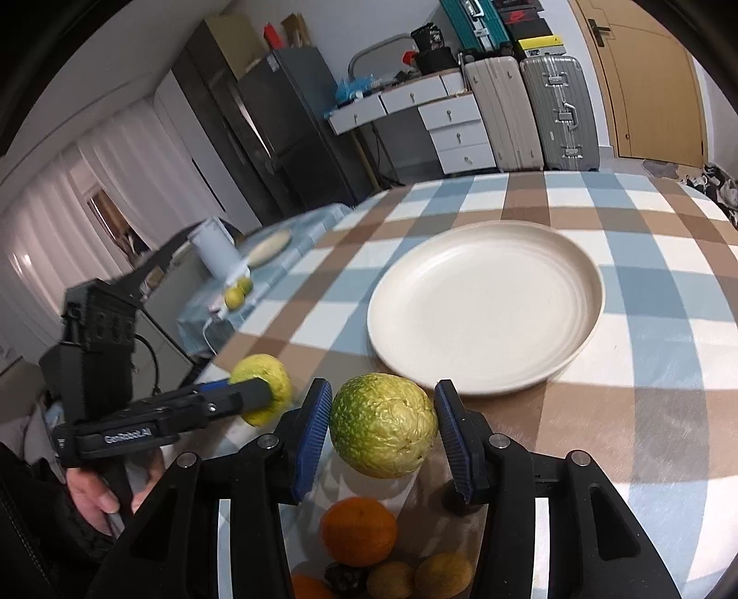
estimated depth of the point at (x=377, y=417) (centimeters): 10.1
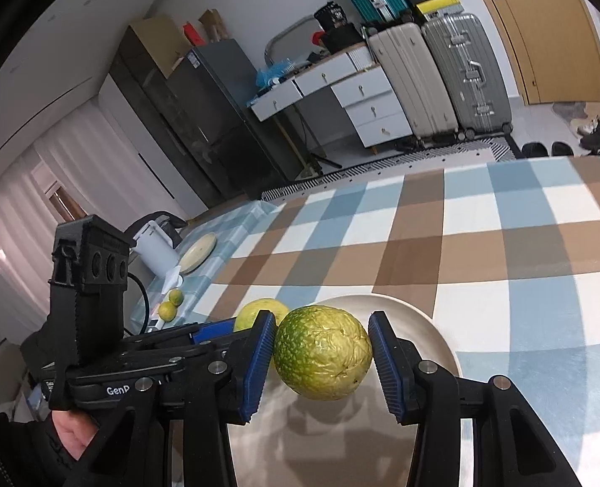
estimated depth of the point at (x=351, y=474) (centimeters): 12.0
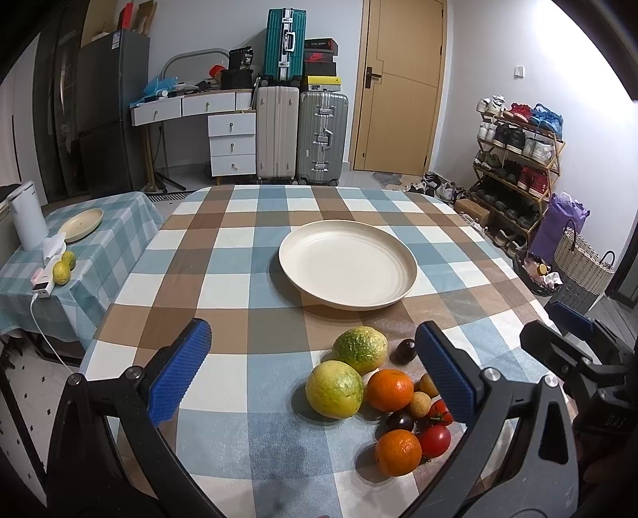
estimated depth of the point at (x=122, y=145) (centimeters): 133.8
